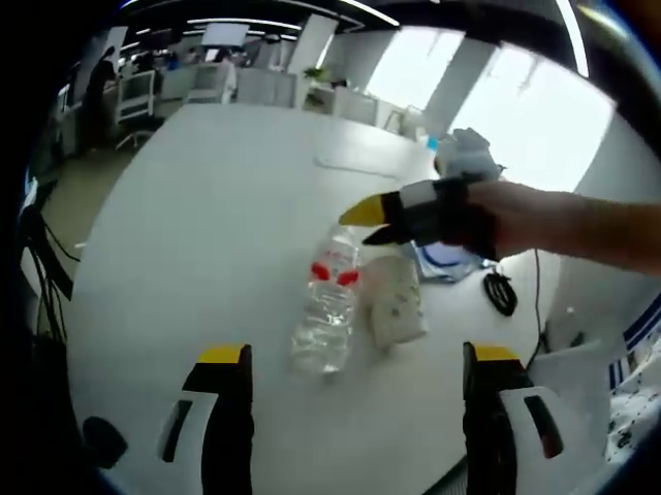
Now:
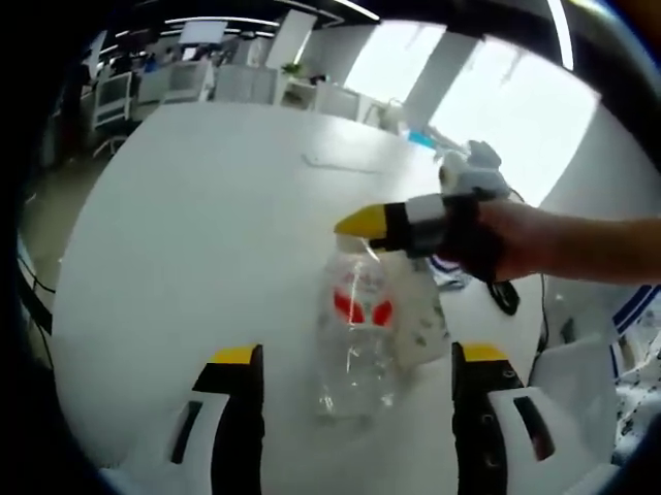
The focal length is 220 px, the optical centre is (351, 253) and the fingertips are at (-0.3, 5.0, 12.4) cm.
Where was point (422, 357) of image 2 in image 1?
[398, 336]
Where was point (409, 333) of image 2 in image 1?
[383, 308]
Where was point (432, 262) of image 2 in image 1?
[424, 255]
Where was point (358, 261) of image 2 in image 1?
[339, 240]
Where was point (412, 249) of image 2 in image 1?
[408, 233]
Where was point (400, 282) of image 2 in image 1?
[380, 262]
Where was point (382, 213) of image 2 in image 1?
[379, 202]
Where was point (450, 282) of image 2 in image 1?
[441, 276]
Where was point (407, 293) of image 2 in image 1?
[384, 273]
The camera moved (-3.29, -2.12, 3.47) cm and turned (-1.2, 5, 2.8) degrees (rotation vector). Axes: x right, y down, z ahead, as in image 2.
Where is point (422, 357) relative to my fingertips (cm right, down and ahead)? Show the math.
Match in image 1: (398, 336)
Lens distortion: too large to triangulate
Estimated depth ≈ 16.9 cm
Right of the camera ≈ 6.3 cm
Down from the camera ≈ 9.1 cm
Offset = (right, down, depth) - fingertips = (6.3, 9.1, 16.9) - (-0.3, 5.0, 12.4) = (6.6, 4.1, 4.5) cm
Would closing now pinch that exact spot? no
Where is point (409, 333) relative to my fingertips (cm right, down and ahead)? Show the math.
Match in image 1: (383, 308)
Lens distortion: small
Corrected for the turn = (383, 308) rotated by (1.2, -5, -2.8) degrees = (366, 302)
Shift in x = 366 - 409 = -43 px
Pixels from centre = 366 - 351 = 15 px
Depth = (focal length * move right - pixels from centre * move ahead) / shift = (220 * (-3.29) - 15 * 3.47) / (-43) = (-723.8 - 52.05) / (-43) = -775.85 / (-43) = 18.0 cm
Right of the camera ≈ 5.2 cm
Down from the camera ≈ 7.1 cm
Offset = (right, down, depth) - fingertips = (5.2, 7.1, 18.0) - (-0.3, 5.0, 12.4) = (5.5, 2.1, 5.6) cm
Would closing now pinch that exact spot? no
